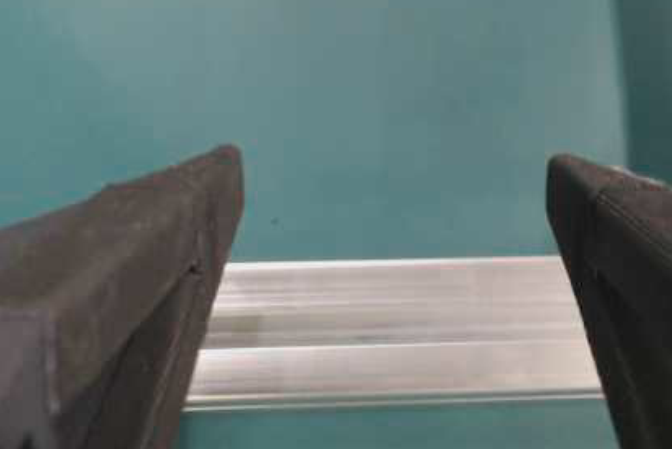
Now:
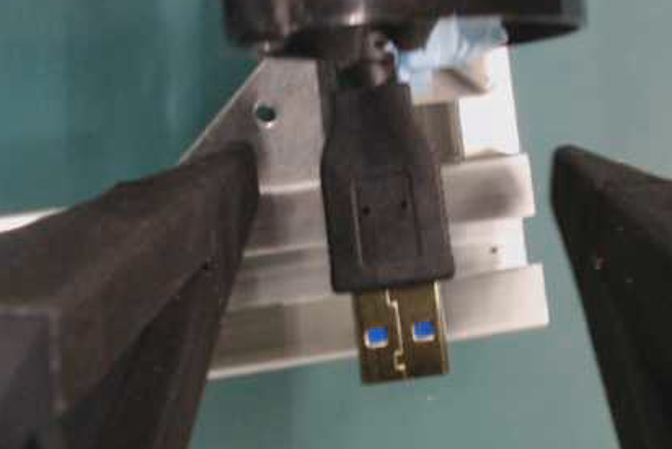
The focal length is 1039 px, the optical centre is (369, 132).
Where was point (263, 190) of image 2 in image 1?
out of view
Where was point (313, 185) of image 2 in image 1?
out of view
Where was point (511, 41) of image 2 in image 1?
out of view
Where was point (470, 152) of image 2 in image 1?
out of view
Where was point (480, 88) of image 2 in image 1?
out of view
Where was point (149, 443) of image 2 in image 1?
on the gripper
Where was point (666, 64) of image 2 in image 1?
out of view
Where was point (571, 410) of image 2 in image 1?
out of view
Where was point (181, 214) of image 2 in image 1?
on the gripper
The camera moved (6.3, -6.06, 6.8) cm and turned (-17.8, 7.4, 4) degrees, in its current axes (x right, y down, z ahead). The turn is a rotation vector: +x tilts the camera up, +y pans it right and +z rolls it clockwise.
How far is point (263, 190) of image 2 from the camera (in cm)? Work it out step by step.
Same point in image 1: out of view, so can't triangulate
Depth by eye: about 17.3 cm
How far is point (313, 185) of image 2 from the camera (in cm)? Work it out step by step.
Same point in image 1: out of view, so can't triangulate
Depth by eye: about 17.3 cm
